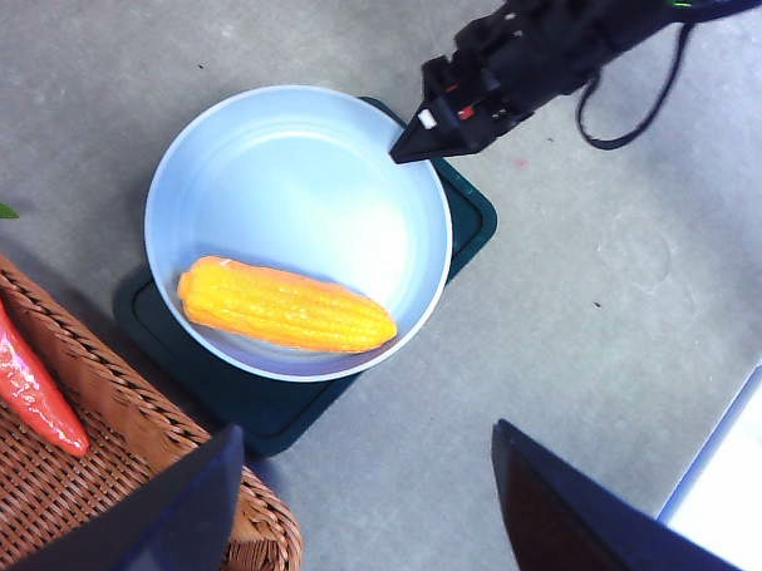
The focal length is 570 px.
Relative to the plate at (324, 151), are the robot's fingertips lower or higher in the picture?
Lower
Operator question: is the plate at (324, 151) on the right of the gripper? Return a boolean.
False
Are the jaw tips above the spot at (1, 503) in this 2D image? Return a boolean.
True
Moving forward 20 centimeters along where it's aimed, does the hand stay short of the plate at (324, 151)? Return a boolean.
True
